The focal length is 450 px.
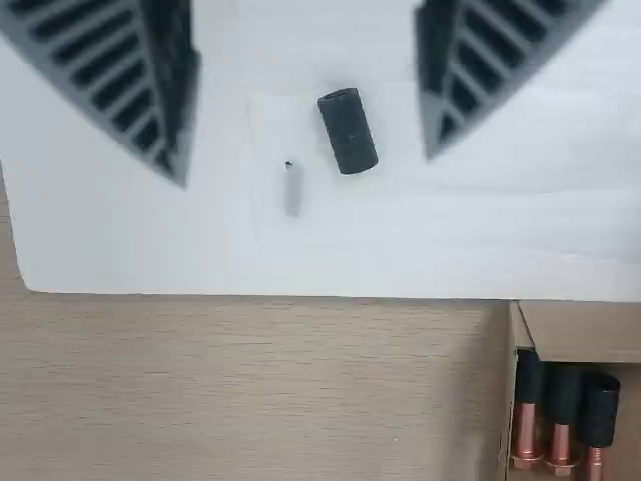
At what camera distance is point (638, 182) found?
189 mm
